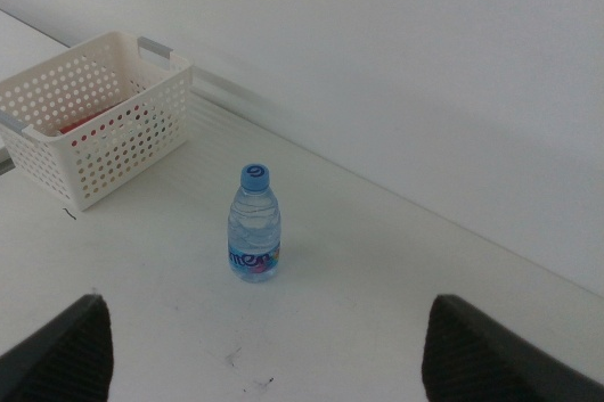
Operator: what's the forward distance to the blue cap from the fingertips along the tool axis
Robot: 42.2 cm.
